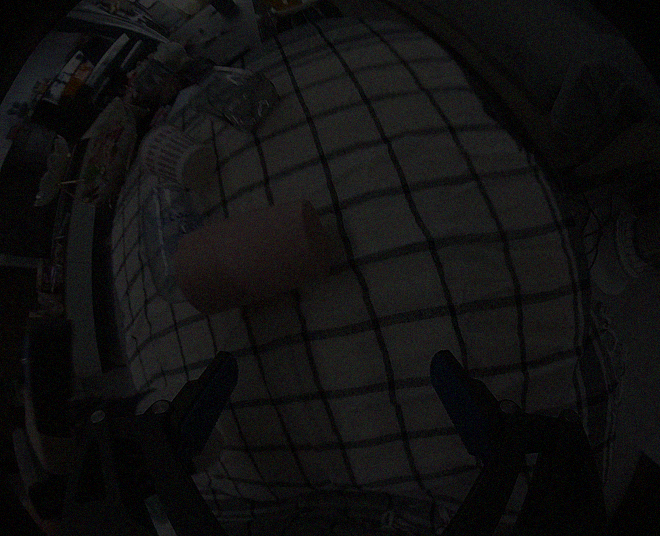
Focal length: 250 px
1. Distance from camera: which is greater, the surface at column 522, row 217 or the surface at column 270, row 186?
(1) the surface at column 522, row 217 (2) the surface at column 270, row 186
2
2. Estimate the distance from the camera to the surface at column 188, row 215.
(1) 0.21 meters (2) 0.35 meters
1
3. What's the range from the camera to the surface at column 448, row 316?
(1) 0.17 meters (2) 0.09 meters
1
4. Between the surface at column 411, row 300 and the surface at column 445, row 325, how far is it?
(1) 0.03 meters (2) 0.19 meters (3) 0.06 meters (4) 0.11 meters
1
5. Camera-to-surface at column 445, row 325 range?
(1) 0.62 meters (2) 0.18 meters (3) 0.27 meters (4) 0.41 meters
2
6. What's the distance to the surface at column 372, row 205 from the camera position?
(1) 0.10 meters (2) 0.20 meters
2
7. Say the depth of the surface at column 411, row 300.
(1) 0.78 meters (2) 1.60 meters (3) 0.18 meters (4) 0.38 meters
3
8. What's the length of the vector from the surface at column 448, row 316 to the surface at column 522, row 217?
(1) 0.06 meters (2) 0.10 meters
2
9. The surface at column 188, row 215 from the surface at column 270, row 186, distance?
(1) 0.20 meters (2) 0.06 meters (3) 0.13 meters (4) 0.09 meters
4
